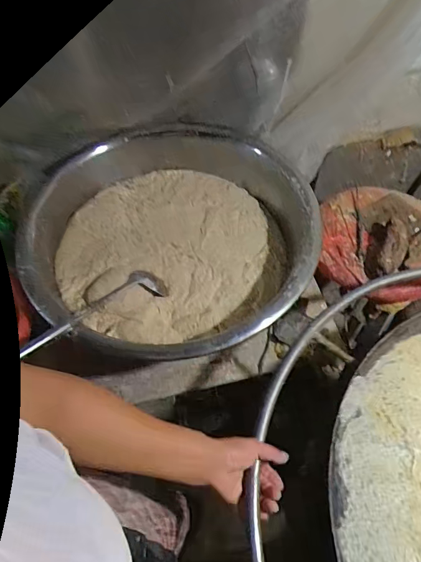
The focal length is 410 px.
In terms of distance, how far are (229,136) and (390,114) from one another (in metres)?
0.424

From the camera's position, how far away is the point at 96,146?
0.946m

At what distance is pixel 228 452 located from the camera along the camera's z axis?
0.514 m

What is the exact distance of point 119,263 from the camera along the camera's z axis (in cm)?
86.1

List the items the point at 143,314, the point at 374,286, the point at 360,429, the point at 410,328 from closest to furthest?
1. the point at 360,429
2. the point at 410,328
3. the point at 374,286
4. the point at 143,314

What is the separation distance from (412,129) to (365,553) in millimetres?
1033

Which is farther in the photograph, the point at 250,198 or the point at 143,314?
the point at 250,198

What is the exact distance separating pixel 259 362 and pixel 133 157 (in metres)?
0.636

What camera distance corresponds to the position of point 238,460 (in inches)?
20.41

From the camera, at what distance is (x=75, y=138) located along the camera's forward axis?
0.954 m

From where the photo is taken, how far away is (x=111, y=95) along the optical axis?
1.016m

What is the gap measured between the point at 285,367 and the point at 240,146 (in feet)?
1.865

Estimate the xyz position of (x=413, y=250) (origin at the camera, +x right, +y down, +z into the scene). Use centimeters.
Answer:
(44.3, -6.7, 88.7)

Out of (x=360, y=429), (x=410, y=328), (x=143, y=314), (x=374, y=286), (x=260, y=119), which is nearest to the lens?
(x=360, y=429)

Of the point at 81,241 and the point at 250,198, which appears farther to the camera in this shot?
the point at 250,198

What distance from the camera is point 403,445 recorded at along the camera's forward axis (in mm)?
546

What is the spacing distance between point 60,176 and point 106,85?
250 mm

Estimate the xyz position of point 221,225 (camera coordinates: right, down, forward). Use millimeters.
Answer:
(25, -126, 921)

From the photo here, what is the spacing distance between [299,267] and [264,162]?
13.53 inches

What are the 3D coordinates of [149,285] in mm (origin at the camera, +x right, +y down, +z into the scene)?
(-121, 8, 803)

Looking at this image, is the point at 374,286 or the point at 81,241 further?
the point at 81,241

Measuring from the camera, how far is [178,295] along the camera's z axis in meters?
0.845

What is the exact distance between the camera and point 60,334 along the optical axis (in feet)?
2.286
